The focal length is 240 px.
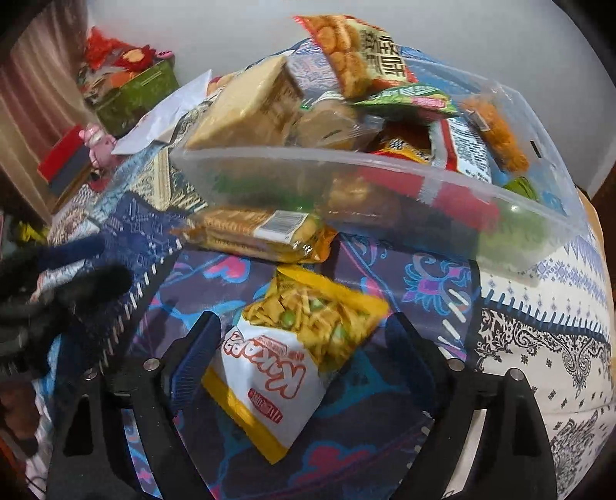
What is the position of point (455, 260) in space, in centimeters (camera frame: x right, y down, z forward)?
(9.7, 0.4, 12.7)

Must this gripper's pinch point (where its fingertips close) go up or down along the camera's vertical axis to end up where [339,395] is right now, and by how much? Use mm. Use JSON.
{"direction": "down", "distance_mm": 29}

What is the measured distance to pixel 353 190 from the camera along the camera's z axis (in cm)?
11.0

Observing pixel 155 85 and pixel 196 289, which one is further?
pixel 155 85

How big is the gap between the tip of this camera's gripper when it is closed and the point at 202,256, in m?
0.082

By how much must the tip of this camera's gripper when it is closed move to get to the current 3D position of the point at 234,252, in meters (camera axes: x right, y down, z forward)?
(-0.043, -0.038, 0.017)

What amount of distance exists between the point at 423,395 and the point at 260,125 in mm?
137

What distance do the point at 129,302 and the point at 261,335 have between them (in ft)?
0.376

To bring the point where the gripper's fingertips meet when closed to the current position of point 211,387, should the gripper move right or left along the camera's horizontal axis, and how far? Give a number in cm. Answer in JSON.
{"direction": "left", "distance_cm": 4.3}

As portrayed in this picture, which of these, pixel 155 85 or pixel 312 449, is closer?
pixel 312 449

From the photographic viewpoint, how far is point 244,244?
0.135 m

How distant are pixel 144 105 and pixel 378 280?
59.92 inches

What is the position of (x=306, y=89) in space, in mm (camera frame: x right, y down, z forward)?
(8, -219, 259)

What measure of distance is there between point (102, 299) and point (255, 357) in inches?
3.03

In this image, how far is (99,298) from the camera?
7.8 centimetres

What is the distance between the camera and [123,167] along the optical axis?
12.27 inches

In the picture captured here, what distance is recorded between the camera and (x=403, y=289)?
0.394 feet

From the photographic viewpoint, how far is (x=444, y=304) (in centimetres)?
11.0

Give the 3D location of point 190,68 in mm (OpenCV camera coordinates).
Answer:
(-700, -1187, 1042)

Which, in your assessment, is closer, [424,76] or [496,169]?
[496,169]

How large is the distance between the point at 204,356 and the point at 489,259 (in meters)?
0.171

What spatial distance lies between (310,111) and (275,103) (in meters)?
0.020

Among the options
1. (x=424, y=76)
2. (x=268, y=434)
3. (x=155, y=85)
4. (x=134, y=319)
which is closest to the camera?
(x=268, y=434)

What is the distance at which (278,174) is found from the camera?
115 millimetres

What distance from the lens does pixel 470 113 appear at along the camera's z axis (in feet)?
0.355

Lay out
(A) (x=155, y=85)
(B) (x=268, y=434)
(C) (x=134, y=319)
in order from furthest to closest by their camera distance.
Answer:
(A) (x=155, y=85) > (C) (x=134, y=319) > (B) (x=268, y=434)

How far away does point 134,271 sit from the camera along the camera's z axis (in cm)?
16.2
